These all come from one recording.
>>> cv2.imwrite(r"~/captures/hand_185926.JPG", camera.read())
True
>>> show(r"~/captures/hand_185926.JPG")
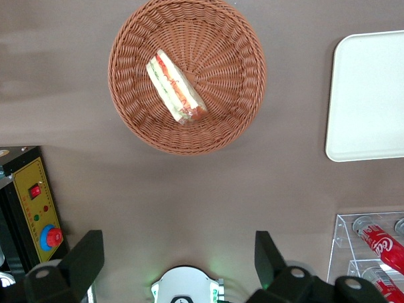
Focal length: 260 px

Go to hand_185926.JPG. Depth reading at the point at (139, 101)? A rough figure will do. I'd say 53 cm.
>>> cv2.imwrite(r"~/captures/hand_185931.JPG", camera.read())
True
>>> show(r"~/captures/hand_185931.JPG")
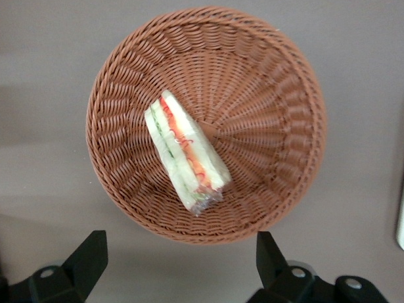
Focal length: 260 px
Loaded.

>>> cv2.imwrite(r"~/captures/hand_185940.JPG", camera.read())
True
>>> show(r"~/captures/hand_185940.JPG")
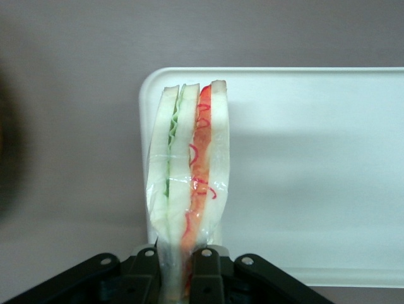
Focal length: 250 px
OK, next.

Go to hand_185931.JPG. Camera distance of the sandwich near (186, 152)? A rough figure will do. It's about 27 cm away.
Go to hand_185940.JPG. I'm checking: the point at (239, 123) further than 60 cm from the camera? No
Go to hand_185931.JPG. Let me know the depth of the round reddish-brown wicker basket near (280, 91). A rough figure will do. The round reddish-brown wicker basket near (280, 91) sits about 33 cm away.
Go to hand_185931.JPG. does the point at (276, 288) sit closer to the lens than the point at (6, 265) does Yes
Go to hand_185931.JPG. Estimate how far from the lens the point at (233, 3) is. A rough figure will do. Around 33 cm.
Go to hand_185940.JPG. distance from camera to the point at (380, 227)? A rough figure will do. Looks like 30 cm.
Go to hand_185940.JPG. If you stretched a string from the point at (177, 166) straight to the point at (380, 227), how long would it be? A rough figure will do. It comes to 30 cm.
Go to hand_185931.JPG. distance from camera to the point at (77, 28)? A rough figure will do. 34 cm from the camera.
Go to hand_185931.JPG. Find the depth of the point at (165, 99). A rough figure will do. Estimated at 31 cm.
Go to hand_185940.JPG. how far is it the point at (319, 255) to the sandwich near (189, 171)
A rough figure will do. 26 cm or so.
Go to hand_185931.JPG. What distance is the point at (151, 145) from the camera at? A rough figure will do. Its depth is about 36 cm.
